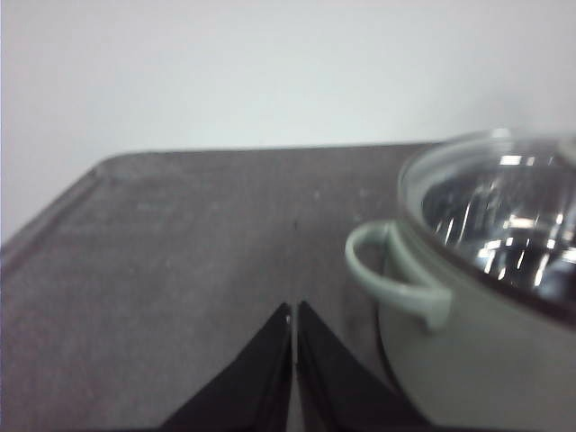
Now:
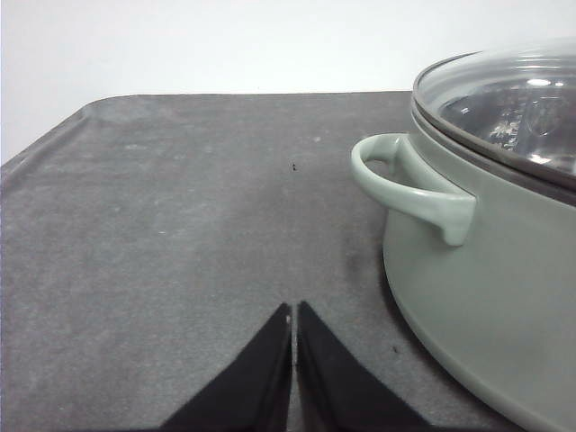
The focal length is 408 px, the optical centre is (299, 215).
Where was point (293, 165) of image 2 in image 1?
[295, 223]
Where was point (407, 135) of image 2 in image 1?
[394, 223]
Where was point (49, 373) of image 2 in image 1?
out of view
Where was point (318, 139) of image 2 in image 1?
[317, 195]
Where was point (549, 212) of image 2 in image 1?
[508, 314]
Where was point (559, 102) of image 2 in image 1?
[532, 178]
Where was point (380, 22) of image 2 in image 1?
[373, 83]
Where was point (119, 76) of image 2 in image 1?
[130, 134]
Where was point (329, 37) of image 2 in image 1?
[327, 97]
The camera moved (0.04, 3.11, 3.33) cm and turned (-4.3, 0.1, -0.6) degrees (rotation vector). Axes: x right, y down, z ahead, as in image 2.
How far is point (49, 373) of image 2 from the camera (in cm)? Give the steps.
Same point in image 1: out of view, so can't triangulate
Depth by eye ≈ 24.8 cm
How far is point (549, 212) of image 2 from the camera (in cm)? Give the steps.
Same point in image 1: (508, 314)
Lens distortion: small
Corrected for the turn = (508, 314) rotated by (4.3, -0.1, 0.6) degrees = (503, 284)
Shift in y = 284 - 212 = 72 px
Pixels from centre = 284 - 215 = 69 px
Depth = (focal length * move down - pixels from centre * move ahead) / shift = (408 * 3.11 - 69 * 3.33) / 72 = (1268.88 - 229.77) / 72 = 1039.11 / 72 = 14.4 cm
